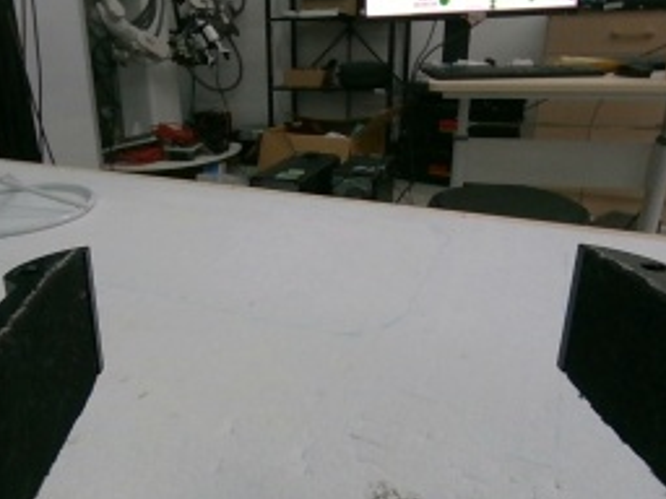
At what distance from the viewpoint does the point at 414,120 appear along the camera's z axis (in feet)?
9.291

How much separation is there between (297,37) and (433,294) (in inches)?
125.73

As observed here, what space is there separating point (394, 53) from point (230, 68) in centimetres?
97.5

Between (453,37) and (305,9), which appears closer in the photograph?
(453,37)

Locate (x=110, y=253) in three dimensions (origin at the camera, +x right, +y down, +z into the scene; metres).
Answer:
(-0.147, 0.003, 0.359)

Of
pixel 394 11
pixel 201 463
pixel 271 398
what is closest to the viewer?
pixel 201 463

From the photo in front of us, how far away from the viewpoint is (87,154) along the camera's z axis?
6.875 feet

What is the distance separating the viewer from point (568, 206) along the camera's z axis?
3.973ft

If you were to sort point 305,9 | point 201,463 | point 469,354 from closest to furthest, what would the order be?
point 201,463 → point 469,354 → point 305,9

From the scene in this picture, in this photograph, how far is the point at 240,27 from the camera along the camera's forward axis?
10.496ft

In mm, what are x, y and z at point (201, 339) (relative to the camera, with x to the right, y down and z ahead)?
(-62, 43, 262)

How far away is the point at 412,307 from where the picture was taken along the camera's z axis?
0.965 feet

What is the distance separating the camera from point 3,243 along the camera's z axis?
14.75 inches

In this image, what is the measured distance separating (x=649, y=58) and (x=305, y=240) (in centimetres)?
151.8

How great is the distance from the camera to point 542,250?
1.211 ft

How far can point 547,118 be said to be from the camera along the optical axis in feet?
7.937

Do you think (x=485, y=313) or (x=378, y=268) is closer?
(x=485, y=313)

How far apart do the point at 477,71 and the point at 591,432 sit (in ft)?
4.588

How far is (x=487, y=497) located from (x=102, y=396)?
0.146m

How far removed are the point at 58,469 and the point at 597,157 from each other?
189.2 centimetres

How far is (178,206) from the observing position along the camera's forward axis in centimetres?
45.6

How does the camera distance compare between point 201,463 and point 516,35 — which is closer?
point 201,463

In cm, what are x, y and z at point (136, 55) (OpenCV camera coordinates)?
(-94.6, -93.4, 263.4)
